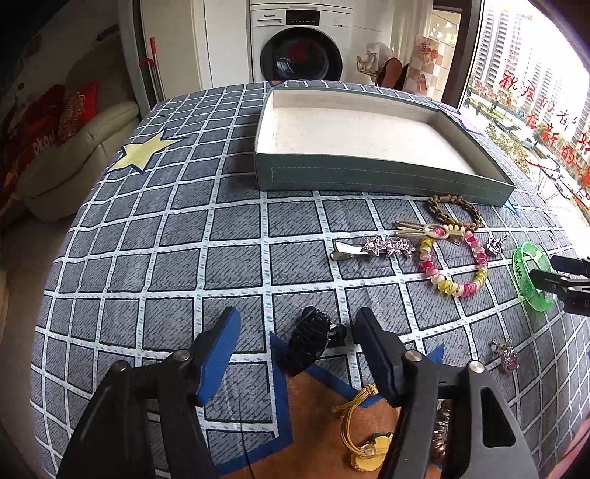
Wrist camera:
**Give the pixel coordinates of the shallow box.**
369,181

**Okay, the spot at pixel 283,427 versus the spot at pixel 349,201: which one's closer to the camera?**
The spot at pixel 283,427.

**Of the two, the spot at pixel 299,443 and the spot at pixel 472,180, which one is farther back?**
The spot at pixel 472,180.

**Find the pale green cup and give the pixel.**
I don't see the pale green cup anywhere in the frame.

